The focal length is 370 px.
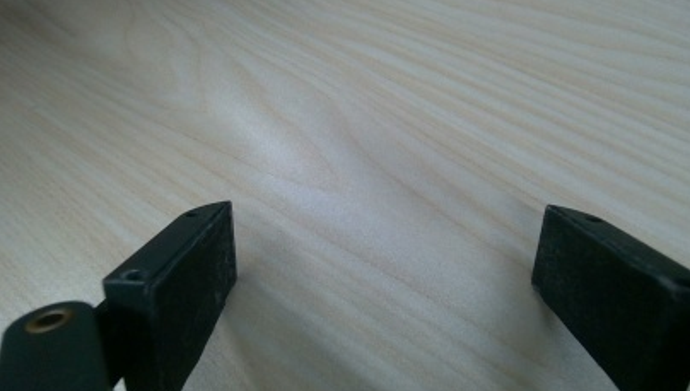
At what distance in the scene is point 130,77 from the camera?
0.140m

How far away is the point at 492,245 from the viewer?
4.19 inches

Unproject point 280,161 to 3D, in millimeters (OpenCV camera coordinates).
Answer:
(-21, -11, 121)

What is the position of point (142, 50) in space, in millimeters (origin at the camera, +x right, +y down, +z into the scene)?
(-80, -58, 147)

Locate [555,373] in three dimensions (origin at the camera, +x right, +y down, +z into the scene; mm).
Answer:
(52, 44, 90)

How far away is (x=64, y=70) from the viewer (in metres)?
0.141

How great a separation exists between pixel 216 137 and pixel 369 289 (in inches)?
2.84

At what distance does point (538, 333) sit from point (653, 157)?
75mm

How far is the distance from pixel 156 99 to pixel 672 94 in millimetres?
188

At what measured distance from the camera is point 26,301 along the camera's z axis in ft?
0.327

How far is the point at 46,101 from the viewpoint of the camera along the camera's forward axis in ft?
0.441

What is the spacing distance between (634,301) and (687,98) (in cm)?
11.7

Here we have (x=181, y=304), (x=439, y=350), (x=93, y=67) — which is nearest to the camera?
(x=181, y=304)

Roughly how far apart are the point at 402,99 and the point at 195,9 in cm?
10.0

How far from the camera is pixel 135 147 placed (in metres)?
0.124

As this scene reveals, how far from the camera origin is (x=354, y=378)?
0.090 meters

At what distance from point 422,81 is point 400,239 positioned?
65 millimetres

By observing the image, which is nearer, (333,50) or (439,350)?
(439,350)

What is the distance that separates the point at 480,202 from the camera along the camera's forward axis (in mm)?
113

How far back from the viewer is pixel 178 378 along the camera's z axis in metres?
0.064

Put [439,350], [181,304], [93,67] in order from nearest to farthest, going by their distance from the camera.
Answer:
[181,304], [439,350], [93,67]

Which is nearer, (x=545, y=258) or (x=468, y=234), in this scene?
(x=545, y=258)

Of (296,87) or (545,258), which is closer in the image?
(545,258)
